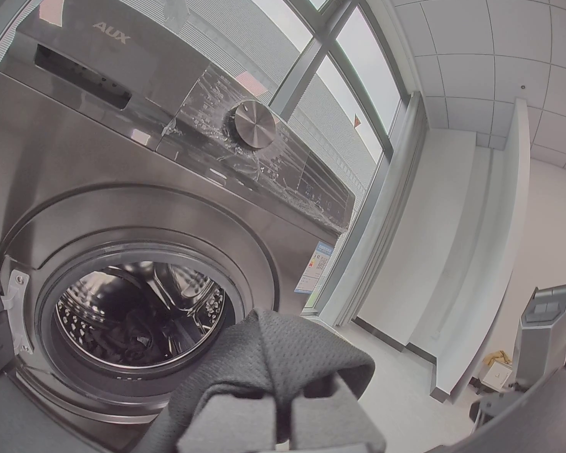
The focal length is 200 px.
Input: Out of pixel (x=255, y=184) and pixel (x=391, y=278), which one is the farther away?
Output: Pixel (x=391, y=278).
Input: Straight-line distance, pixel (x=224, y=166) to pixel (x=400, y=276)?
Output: ~98.3 inches.
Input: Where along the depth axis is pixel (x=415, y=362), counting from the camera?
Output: ~65.0 inches.
